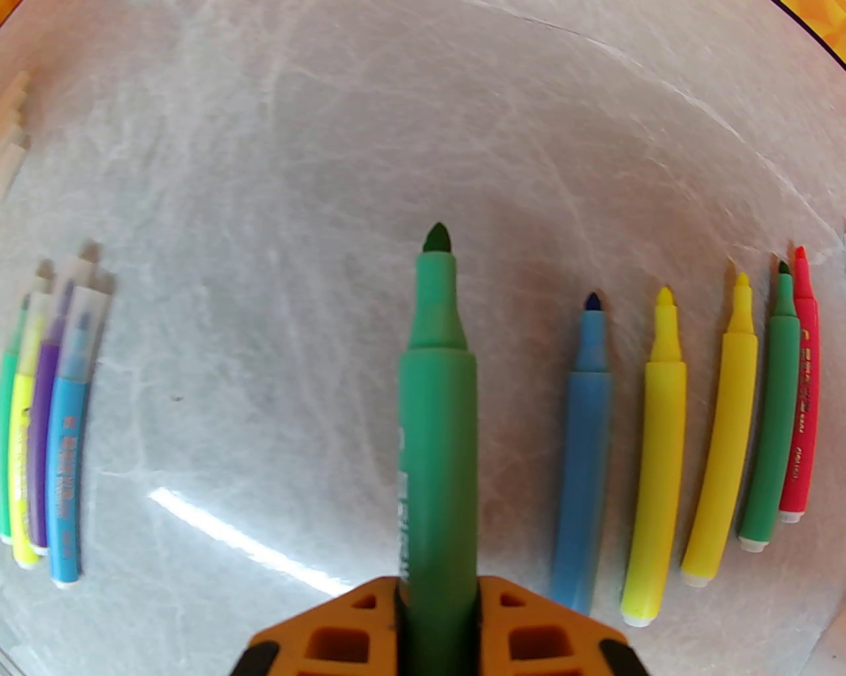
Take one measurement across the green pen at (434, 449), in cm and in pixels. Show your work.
Real size ≈ 1.4 cm
Endpoints: (399, 449), (476, 449)
Size in pixels = 476 - 399 = 77 px
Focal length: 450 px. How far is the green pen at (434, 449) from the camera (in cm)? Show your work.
Depth = focal length × real size / size in pixels = 450 × 1.4 / 77 = 8.2 cm
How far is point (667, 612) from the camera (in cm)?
13.9
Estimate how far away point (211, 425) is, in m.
0.136
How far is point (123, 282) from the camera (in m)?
0.137
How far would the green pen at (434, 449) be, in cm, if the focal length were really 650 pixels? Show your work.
Depth = focal length × real size / size in pixels = 650 × 1.4 / 77 = 11.8 cm
